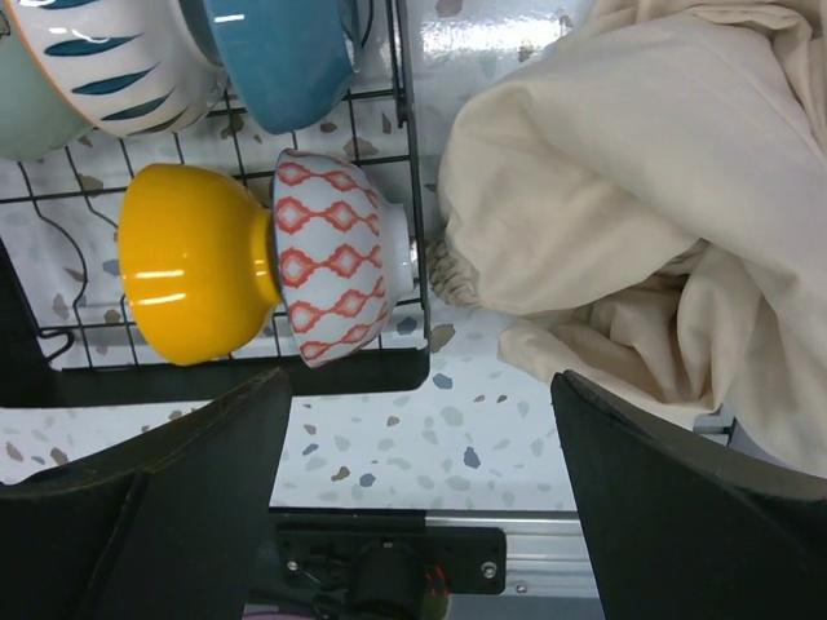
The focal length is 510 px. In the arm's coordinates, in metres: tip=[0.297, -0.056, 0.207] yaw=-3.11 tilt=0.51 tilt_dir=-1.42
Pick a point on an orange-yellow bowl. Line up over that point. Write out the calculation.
Orange-yellow bowl: pixel (194, 231)
Where the gripper would land: (439, 249)
Error right in the image ≈ -0.113 m
Error up in the image ≈ 0.023 m
Image right, in the arm's axes = (cos(yaw), sin(yaw)) = (cos(-3.11), sin(-3.11)) = (-1.000, -0.032)
Image up, in the arm's axes = (-sin(yaw), cos(yaw)) = (0.032, -1.000)
Move = error right · image right + error up · image up = -0.113 · (-1.000, -0.032) + 0.023 · (0.032, -1.000) = (0.114, -0.019) m
Target = tip + move = (0.297, -0.056) + (0.114, -0.019) = (0.411, -0.075) m
Length of the move = √(0.114² + (-0.019)²) = 0.116 m
Lined up before the move (within 0.02 m)? 0.116 ≥ 0.02, so no
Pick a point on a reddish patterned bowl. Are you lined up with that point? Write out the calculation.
Reddish patterned bowl: pixel (343, 242)
Where the gripper would land: (439, 249)
Error right in the image ≈ -0.040 m
Error up in the image ≈ 0.020 m
Image right, in the arm's axes = (cos(yaw), sin(yaw)) = (cos(-3.11), sin(-3.11)) = (-1.000, -0.032)
Image up, in the arm's axes = (-sin(yaw), cos(yaw)) = (0.032, -1.000)
Move = error right · image right + error up · image up = -0.040 · (-1.000, -0.032) + 0.020 · (0.032, -1.000) = (0.041, -0.019) m
Target = tip + move = (0.297, -0.056) + (0.041, -0.019) = (0.338, -0.075) m
Length of the move = √(0.041² + (-0.019)²) = 0.045 m
Lined up (within 0.02 m)? 0.045 ≥ 0.02, so no
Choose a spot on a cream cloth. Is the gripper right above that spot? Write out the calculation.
Cream cloth: pixel (636, 184)
Where the gripper would land: (439, 249)
Error right in the image ≈ 0.084 m
Error up in the image ≈ 0.047 m
Image right, in the arm's axes = (cos(yaw), sin(yaw)) = (cos(-3.11), sin(-3.11)) = (-1.000, -0.032)
Image up, in the arm's axes = (-sin(yaw), cos(yaw)) = (0.032, -1.000)
Move = error right · image right + error up · image up = 0.084 · (-1.000, -0.032) + 0.047 · (0.032, -1.000) = (-0.082, -0.050) m
Target = tip + move = (0.297, -0.056) + (-0.082, -0.050) = (0.215, -0.106) m
Length of the move = √((-0.082)² + (-0.050)²) = 0.096 m
Lined up (within 0.02 m)? 0.096 ≥ 0.02, so no
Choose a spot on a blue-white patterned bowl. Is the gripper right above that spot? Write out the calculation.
Blue-white patterned bowl: pixel (124, 61)
Where the gripper would land: (439, 249)
Error right in the image ≈ -0.126 m
Error up in the image ≈ 0.094 m
Image right, in the arm's axes = (cos(yaw), sin(yaw)) = (cos(-3.11), sin(-3.11)) = (-1.000, -0.032)
Image up, in the arm's axes = (-sin(yaw), cos(yaw)) = (0.032, -1.000)
Move = error right · image right + error up · image up = -0.126 · (-1.000, -0.032) + 0.094 · (0.032, -1.000) = (0.129, -0.090) m
Target = tip + move = (0.297, -0.056) + (0.129, -0.090) = (0.426, -0.146) m
Length of the move = √(0.129² + (-0.090)²) = 0.157 m
Lined up (within 0.02 m)? 0.157 ≥ 0.02, so no
